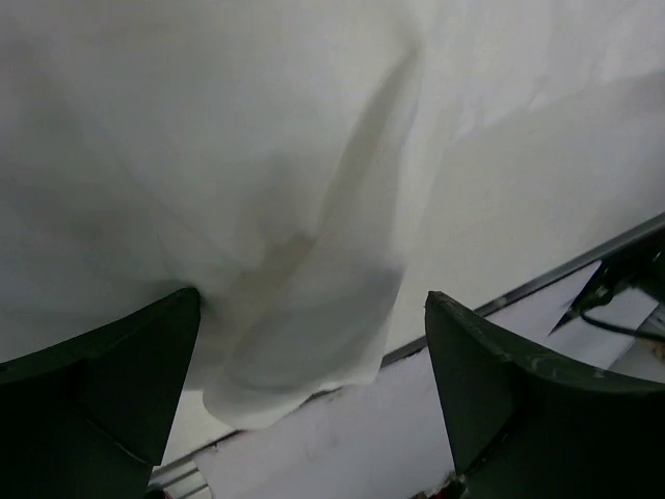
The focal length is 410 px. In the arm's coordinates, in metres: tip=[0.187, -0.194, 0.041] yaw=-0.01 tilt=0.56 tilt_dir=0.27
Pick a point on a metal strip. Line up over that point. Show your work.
Metal strip: at (540, 281)
Where the gripper would land: (275, 252)
Error right in the picture ≈ 0.229 m
Error up in the picture ≈ -0.134 m
Picture right, in the arm's axes = (cos(yaw), sin(yaw)) = (cos(-0.01), sin(-0.01)) = (1.000, -0.010)
Picture up, in the arm's axes = (-sin(yaw), cos(yaw)) = (0.010, 1.000)
Move = error right * picture right + error up * picture up = 0.229 * (1.000, -0.010) + (-0.134) * (0.010, 1.000) = (0.228, -0.136) m
Target = tip + move = (0.187, -0.194) + (0.228, -0.136) = (0.415, -0.330) m
Length of the move = sqrt(0.228^2 + (-0.136)^2) = 0.265 m
Lined up before moving (within 0.02 m)? 0.265 >= 0.02, so no
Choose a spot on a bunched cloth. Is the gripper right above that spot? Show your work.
Bunched cloth: at (301, 343)
Where the gripper would land: (275, 252)
Error right in the picture ≈ 0.006 m
Error up in the picture ≈ -0.056 m
Picture right, in the arm's axes = (cos(yaw), sin(yaw)) = (cos(-0.01), sin(-0.01)) = (1.000, -0.010)
Picture up, in the arm's axes = (-sin(yaw), cos(yaw)) = (0.010, 1.000)
Move = error right * picture right + error up * picture up = 0.006 * (1.000, -0.010) + (-0.056) * (0.010, 1.000) = (0.005, -0.056) m
Target = tip + move = (0.187, -0.194) + (0.005, -0.056) = (0.192, -0.250) m
Length of the move = sqrt(0.005^2 + (-0.056)^2) = 0.056 m
Lined up (within 0.02 m)? 0.056 >= 0.02, so no
